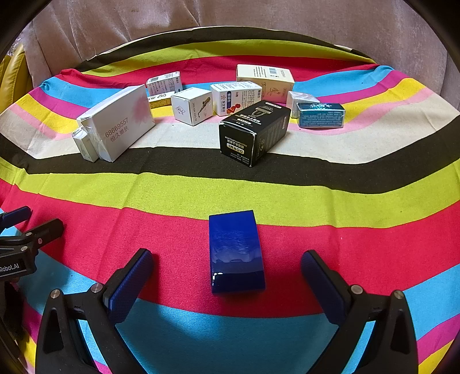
Which object is smaller, the black carton @ [253, 129] or the blue box @ [236, 250], in terms of real physical size?
a) the blue box
b) the black carton
a) the blue box
Camera-relative depth: does the striped cloth @ [201, 198] move closer or farther to get to the blue box @ [236, 250]?
a) closer
b) farther
a) closer
Which vertical direction in the frame gets the black carton @ [253, 129] over to the striped cloth @ [201, 198]?
a) down
b) up
a) down
Relative to where the black carton @ [253, 129] is, is the blue box @ [236, 250] closer to the lens or farther from it?
a) closer
b) farther
a) closer
In the image, is the blue box @ [236, 250] up or down from the black carton @ [253, 129]?
a) up
b) down
b) down
